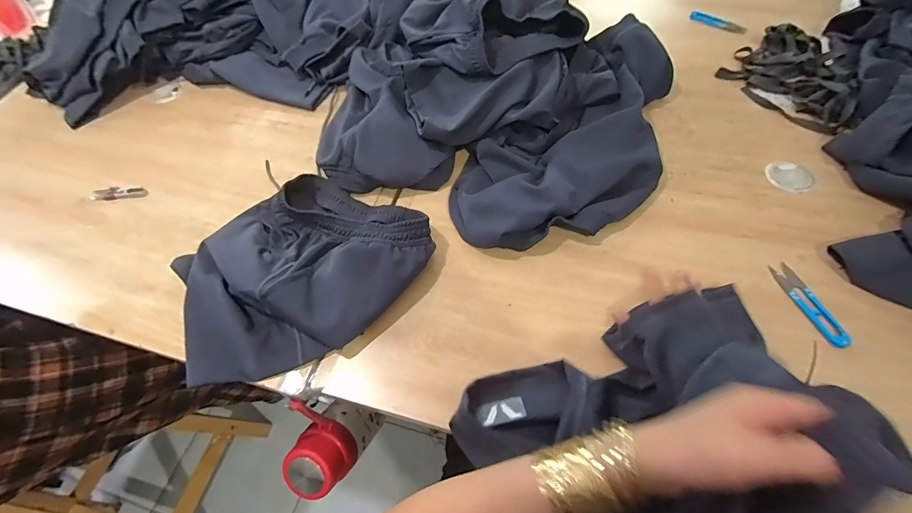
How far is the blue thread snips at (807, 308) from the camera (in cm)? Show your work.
Opposite edges: (771, 266), (842, 349)
Actual size ≈ 13.9 cm
Apparent size = √((842 − 771)² + (349 − 266)²) = 109 px
Focal length ≈ 390 px
Distance = focal length × actual size / apparent size = 390 × 13.9 / 109 = 49.7 cm
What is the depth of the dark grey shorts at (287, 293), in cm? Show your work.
Opposite edges: (186, 381), (429, 218)
Actual size ≈ 41.2 cm
Apparent size = √((429 − 186)² + (381 − 218)²) = 293 px
Distance = focal length × actual size / apparent size = 390 × 41.2 / 293 = 54.8 cm
